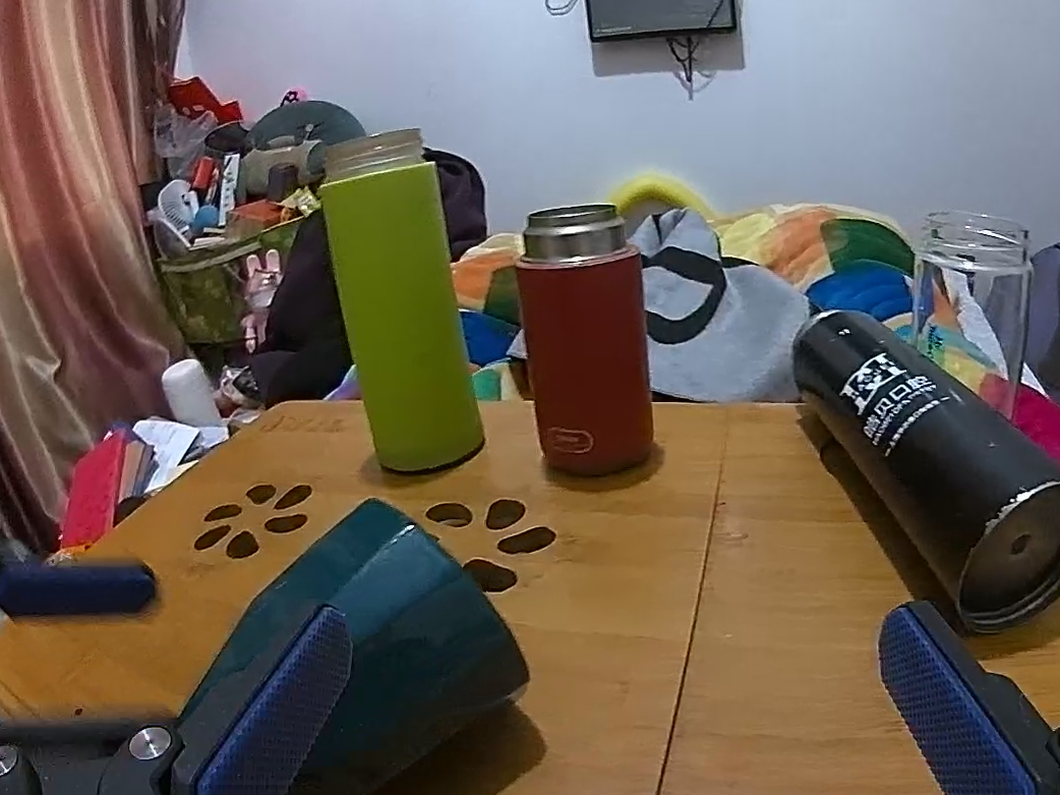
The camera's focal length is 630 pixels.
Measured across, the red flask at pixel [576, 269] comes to 5.7cm.
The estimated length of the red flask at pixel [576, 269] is 12.8cm.
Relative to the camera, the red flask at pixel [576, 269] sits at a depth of 26.9cm.
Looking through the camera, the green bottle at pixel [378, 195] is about 27.4cm away.
